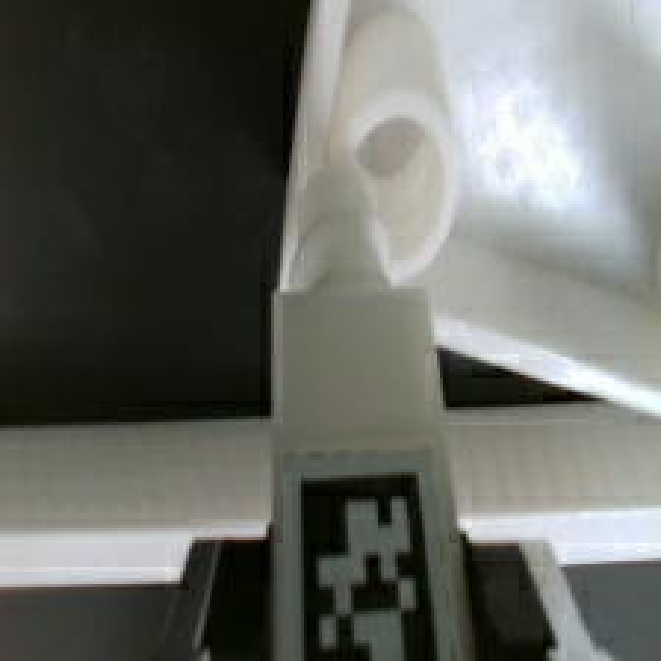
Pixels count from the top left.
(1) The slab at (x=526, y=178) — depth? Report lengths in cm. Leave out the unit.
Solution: 15
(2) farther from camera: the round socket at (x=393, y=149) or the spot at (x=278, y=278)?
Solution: spot at (x=278, y=278)
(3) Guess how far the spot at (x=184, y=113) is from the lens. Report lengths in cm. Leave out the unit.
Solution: 14
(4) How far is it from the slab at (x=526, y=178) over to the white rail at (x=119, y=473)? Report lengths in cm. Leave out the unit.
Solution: 16
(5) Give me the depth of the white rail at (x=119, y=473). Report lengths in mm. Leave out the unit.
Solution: 185
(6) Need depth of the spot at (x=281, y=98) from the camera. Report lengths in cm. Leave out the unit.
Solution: 14
